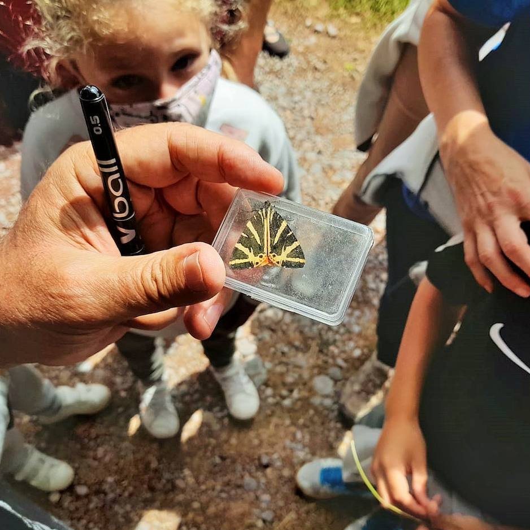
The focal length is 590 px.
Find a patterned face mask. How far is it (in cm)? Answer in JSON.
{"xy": [176, 105], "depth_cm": 59.6}
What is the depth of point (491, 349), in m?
0.545
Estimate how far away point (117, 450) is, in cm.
81.4
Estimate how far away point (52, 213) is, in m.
0.448
